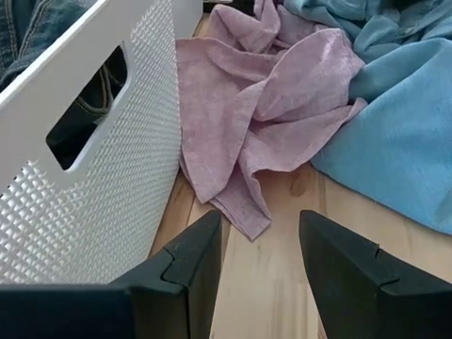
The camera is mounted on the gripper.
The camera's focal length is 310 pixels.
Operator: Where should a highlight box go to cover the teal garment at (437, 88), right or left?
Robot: right
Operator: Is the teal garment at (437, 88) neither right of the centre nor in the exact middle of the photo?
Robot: no
